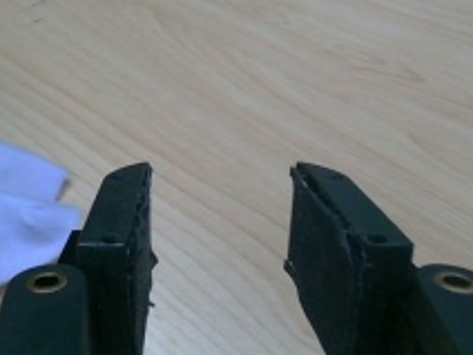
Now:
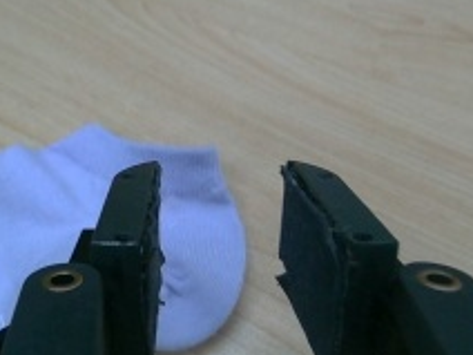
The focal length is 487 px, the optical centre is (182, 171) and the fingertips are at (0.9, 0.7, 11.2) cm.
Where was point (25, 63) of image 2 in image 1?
[94, 62]
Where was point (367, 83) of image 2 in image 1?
[332, 102]
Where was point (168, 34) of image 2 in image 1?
[198, 52]
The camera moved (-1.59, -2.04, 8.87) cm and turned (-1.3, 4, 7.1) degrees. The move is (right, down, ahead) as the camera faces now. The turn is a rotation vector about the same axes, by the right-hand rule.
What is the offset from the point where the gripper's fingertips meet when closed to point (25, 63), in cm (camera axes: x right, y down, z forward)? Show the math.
Match in image 1: (94, 62)
Lens distortion: small
Without the rotation = (94, 62) rotated by (1.3, -4, -7.1) degrees = (44, 63)
Parallax in x = 44 - 25 = 19 px
Pixels from centre = 44 - 182 = -138 px
Depth = (focal length × move right - pixels from centre × move ahead) / parallax = (487 × (-1.59) - (-138) × 8.87) / 19 = (-774.33 - (-1224.06)) / 19 = 449.73 / 19 = 23.7 cm
Right of the camera = (x - centre x) × depth / focal length = (25 - 182) × 23.7 / 487 = -7.6 cm
Down from the camera = (y - centre y) × depth / focal length = (63 - 171) × 23.7 / 487 = -5.3 cm
From the fingertips = (right, down, depth) - fingertips = (-7.6, -5.3, 23.7) - (0.9, 0.7, 11.2) = (-8.5, -6.0, 12.5) cm
Between the fingers? no
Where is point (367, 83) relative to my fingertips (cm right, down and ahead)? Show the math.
Match in image 1: (332, 102)
Lens distortion: small
Without the rotation = (332, 102) rotated by (1.3, -4, -7.1) degrees = (286, 76)
Parallax in x = 286 - 367 = -81 px
Pixels from centre = 286 - 182 = 104 px
Depth = (focal length × move right - pixels from centre × move ahead) / parallax = (487 × (-1.59) - 104 × 8.87) / (-81) = (-774.33 - 922.48) / (-81) = -1696.81 / (-81) = 20.9 cm
Right of the camera = (x - centre x) × depth / focal length = (367 - 182) × 20.9 / 487 = 7.9 cm
Down from the camera = (y - centre y) × depth / focal length = (83 - 171) × 20.9 / 487 = -3.8 cm
From the fingertips = (right, down, depth) - fingertips = (7.9, -3.8, 20.9) - (0.9, 0.7, 11.2) = (7.0, -4.5, 9.7) cm
Between the fingers? no
